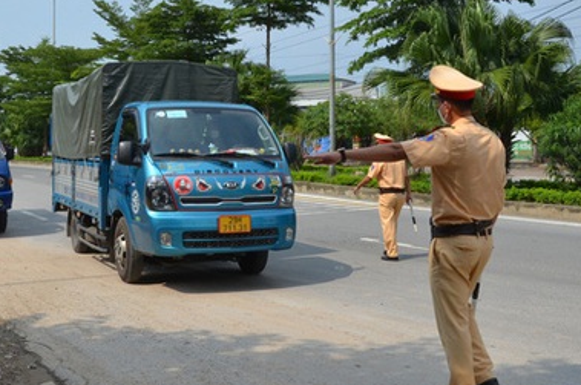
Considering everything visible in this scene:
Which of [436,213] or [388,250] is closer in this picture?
[436,213]

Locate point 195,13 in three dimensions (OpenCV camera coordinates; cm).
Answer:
(-478, -905, 4001)

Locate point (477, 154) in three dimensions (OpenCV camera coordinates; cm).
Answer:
(104, -22, 460)

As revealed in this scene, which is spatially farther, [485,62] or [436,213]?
[485,62]

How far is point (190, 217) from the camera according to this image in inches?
332

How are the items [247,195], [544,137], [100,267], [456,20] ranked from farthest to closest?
[456,20] → [544,137] → [100,267] → [247,195]

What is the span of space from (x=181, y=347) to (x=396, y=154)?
285 centimetres

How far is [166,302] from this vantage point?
825cm

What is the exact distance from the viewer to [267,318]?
7480mm

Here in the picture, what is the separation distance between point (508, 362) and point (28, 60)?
7037cm

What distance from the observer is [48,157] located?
226ft

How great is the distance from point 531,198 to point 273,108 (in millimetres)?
18916

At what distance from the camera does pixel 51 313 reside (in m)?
7.78

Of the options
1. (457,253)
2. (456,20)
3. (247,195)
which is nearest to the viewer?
(457,253)

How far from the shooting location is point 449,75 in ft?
15.4

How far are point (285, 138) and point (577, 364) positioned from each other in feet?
165

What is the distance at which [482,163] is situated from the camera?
4.62 m

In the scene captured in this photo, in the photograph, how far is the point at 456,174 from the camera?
15.1ft

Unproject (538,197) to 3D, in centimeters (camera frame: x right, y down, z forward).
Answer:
(557, 9, 1873)

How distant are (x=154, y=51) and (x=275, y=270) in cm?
3274

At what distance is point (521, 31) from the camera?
21631 millimetres

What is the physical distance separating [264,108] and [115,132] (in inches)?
1047

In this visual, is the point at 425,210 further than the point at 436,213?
Yes
